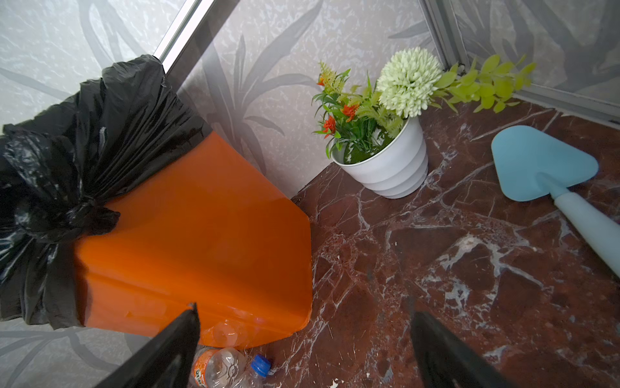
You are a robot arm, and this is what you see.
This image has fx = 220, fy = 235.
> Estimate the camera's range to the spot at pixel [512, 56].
355 mm
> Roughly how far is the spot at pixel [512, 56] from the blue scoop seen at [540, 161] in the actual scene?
221 mm
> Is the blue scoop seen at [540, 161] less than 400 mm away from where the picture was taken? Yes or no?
yes
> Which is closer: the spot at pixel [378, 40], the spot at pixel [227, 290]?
the spot at pixel [227, 290]
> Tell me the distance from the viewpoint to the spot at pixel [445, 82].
219 mm
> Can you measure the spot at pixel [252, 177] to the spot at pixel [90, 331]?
812 mm
